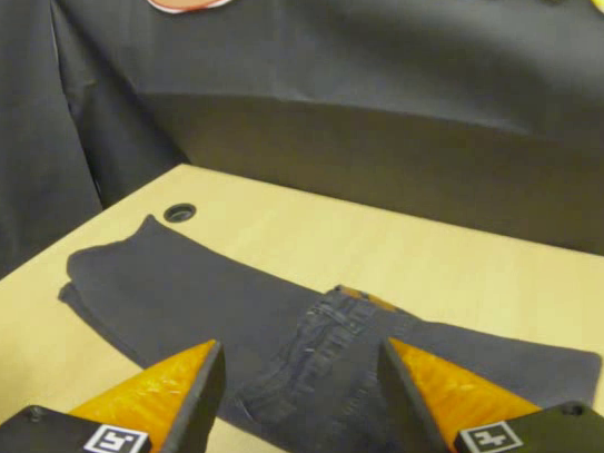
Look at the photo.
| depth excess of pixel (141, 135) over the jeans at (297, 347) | 46 centimeters |
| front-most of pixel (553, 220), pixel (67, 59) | pixel (553, 220) |
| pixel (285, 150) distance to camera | 56 centimeters |
